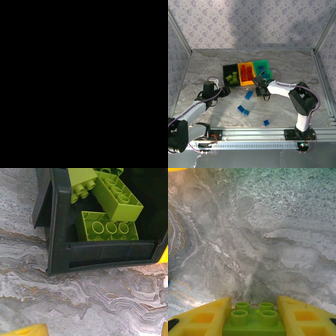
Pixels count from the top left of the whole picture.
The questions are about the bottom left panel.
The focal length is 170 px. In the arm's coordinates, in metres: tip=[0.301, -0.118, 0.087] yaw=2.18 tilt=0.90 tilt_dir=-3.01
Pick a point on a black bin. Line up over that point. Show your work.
Black bin: pixel (103, 252)
Spot straight below the gripper: (63, 329)
Gap right in the picture ~ 0.015 m
Gap up in the picture ~ 0.059 m
Picture right, in the arm's axes = (cos(yaw), sin(yaw)) = (cos(2.18), sin(2.18)) = (-0.572, 0.820)
Picture up, in the arm's axes = (-sin(yaw), cos(yaw)) = (-0.820, -0.572)
Move = gap right * picture right + gap up * picture up = 0.015 * (-0.572, 0.820) + 0.059 * (-0.820, -0.572) = (-0.057, -0.021) m
Target = tip + move = (0.301, -0.118) + (-0.057, -0.021) = (0.244, -0.139) m
Length of the move = sqrt((-0.057)**2 + (-0.021)**2) = 0.061 m
Already lined up (within 0.02 m)? 0.061 >= 0.02, so no
